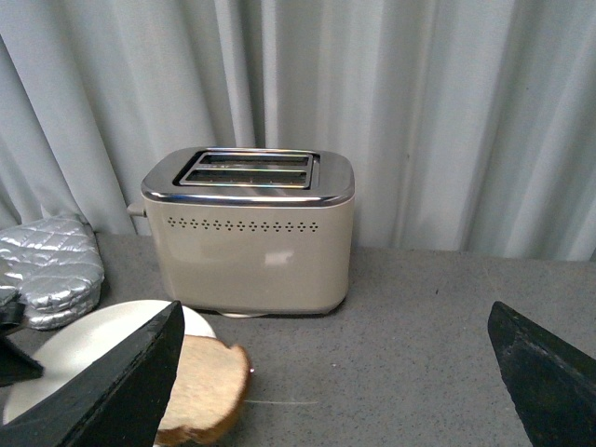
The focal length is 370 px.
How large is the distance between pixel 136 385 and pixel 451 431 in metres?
0.38

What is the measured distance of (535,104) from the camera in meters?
0.53

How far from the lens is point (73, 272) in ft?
1.67

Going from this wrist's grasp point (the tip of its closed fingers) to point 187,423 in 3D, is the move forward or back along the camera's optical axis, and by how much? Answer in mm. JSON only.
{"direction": "forward", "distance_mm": 194}

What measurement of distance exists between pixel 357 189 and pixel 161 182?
31.9cm

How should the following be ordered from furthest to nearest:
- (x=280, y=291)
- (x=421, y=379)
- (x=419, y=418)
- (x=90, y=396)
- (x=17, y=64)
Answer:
(x=17, y=64)
(x=280, y=291)
(x=421, y=379)
(x=419, y=418)
(x=90, y=396)

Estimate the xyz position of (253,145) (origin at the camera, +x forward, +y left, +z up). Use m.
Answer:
(0.590, 0.071, 0.131)

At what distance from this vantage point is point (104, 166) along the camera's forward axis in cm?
61.6

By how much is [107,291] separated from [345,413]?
15.09 inches

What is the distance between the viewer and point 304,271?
1.446 ft

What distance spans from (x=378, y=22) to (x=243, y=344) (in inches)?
17.56

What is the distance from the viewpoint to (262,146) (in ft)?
1.99

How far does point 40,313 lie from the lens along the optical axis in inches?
18.63

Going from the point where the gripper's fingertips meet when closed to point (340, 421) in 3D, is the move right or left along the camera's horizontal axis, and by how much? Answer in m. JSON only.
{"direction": "right", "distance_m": 0.034}

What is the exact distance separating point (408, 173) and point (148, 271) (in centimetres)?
45.3

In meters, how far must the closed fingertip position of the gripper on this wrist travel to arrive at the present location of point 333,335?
0.38

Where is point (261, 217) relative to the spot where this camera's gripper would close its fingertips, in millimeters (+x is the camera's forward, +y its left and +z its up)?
(304, 48, 34)

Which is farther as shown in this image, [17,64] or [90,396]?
[17,64]

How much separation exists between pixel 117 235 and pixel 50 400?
2.223 ft

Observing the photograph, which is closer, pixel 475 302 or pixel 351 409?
pixel 351 409

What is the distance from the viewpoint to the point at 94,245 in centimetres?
59.6

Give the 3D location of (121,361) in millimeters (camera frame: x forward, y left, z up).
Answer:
(74, 36, -27)

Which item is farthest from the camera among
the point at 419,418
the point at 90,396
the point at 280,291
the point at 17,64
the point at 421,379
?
the point at 17,64

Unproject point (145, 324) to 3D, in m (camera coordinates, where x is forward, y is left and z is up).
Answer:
(0.086, 0.036, -0.023)

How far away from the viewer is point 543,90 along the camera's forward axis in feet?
1.69

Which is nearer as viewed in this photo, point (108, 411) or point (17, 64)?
point (108, 411)

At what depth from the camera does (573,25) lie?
46.5cm
